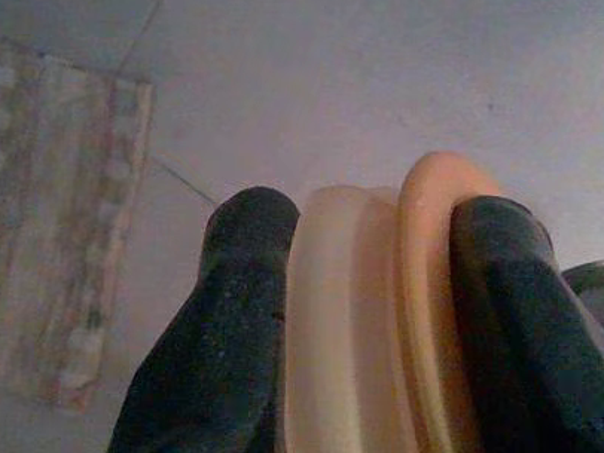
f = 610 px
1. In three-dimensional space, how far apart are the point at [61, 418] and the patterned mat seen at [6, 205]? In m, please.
About 0.278 m
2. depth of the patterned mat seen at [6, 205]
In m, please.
About 0.742 m
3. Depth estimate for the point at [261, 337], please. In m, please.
About 0.064 m
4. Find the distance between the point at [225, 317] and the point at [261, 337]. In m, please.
About 0.005 m
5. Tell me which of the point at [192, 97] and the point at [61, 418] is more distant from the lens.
The point at [61, 418]
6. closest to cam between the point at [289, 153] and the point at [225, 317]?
The point at [225, 317]
